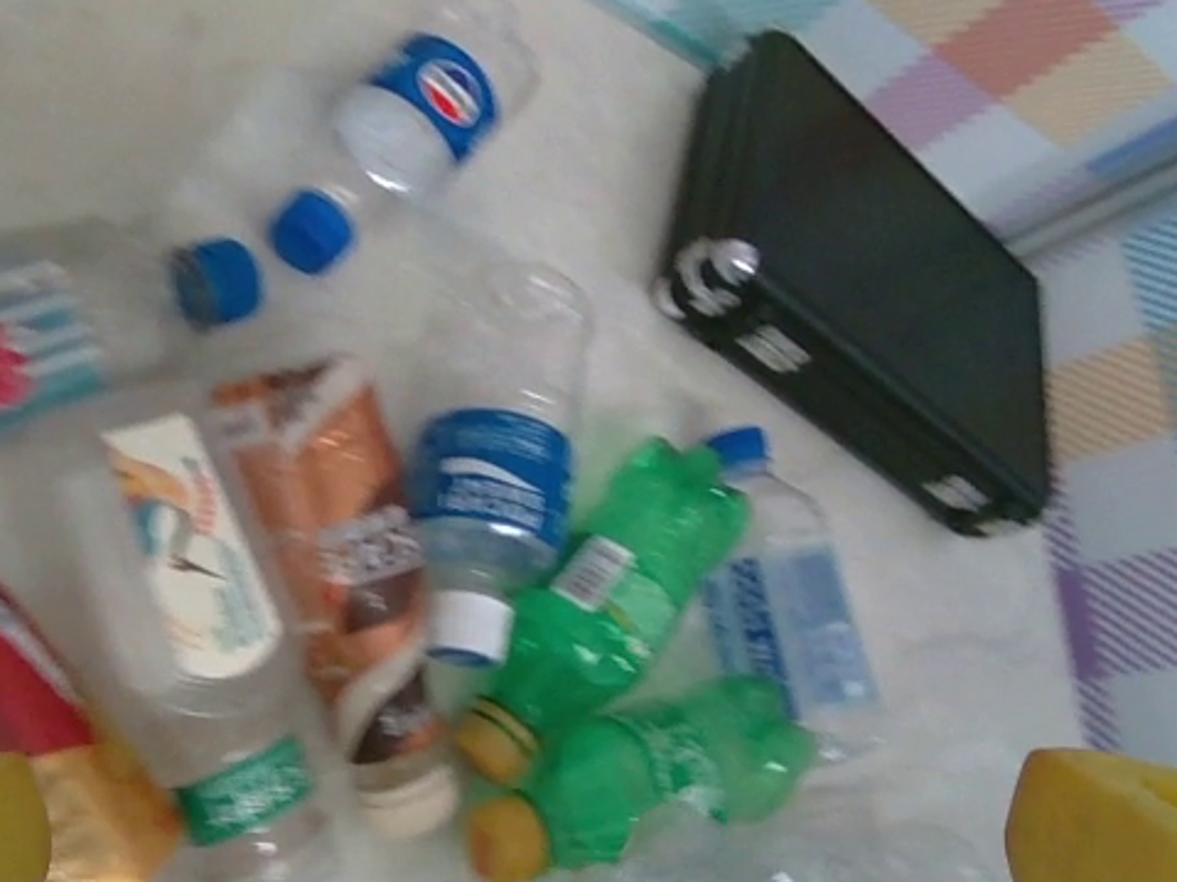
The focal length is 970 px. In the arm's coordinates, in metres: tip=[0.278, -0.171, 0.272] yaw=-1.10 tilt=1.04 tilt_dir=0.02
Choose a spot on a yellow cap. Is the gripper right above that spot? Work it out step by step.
Yellow cap: pixel (512, 848)
Where the gripper would land: (2, 864)
Offset right in the picture ~ 0.150 m
Offset up in the picture ~ 0.006 m
Picture right, in the arm's axes = (cos(yaw), sin(yaw)) = (cos(-1.10), sin(-1.10)) = (0.454, -0.891)
Picture up, in the arm's axes = (-sin(yaw), cos(yaw)) = (0.891, 0.454)
Move = offset right * picture right + offset up * picture up = 0.150 * (0.454, -0.891) + 0.006 * (0.891, 0.454) = (0.073, -0.131) m
New position = tip + move = (0.278, -0.171) + (0.073, -0.131) = (0.351, -0.302) m
Distance to move = sqrt(0.073**2 + (-0.131)**2) = 0.150 m
Lined up (within 0.02 m)? 0.150 >= 0.02, so no
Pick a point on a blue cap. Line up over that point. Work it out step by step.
Blue cap: pixel (315, 229)
Where the gripper would land: (2, 864)
Offset right in the picture ~ 0.060 m
Offset up in the picture ~ 0.225 m
Picture right, in the arm's axes = (cos(yaw), sin(yaw)) = (cos(-1.10), sin(-1.10)) = (0.454, -0.891)
Picture up, in the arm's axes = (-sin(yaw), cos(yaw)) = (0.891, 0.454)
Move = offset right * picture right + offset up * picture up = 0.060 * (0.454, -0.891) + 0.225 * (0.891, 0.454) = (0.228, 0.049) m
New position = tip + move = (0.278, -0.171) + (0.228, 0.049) = (0.506, -0.122) m
Distance to move = sqrt(0.228**2 + 0.049**2) = 0.233 m
Lined up already (within 0.02 m)? 0.233 >= 0.02, so no
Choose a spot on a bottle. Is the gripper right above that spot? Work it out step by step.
Bottle: pixel (593, 627)
Where the gripper would land: (2, 864)
Offset right in the picture ~ 0.178 m
Offset up in the picture ~ 0.083 m
Picture right, in the arm's axes = (cos(yaw), sin(yaw)) = (cos(-1.10), sin(-1.10)) = (0.454, -0.891)
Picture up, in the arm's axes = (-sin(yaw), cos(yaw)) = (0.891, 0.454)
Move = offset right * picture right + offset up * picture up = 0.178 * (0.454, -0.891) + 0.083 * (0.891, 0.454) = (0.155, -0.121) m
New position = tip + move = (0.278, -0.171) + (0.155, -0.121) = (0.433, -0.292) m
Distance to move = sqrt(0.155**2 + (-0.121)**2) = 0.197 m
Lined up (within 0.02 m)? 0.197 >= 0.02, so no
